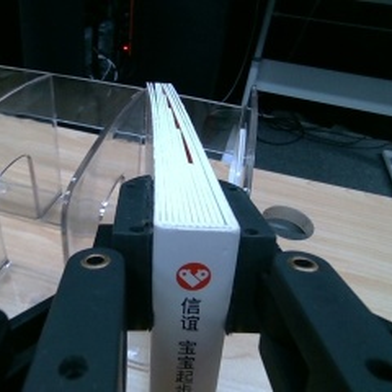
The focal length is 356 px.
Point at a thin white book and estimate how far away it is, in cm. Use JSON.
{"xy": [188, 214], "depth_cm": 7.7}
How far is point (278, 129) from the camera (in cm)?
193.2
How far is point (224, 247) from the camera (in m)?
0.075
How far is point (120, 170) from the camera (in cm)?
24.7
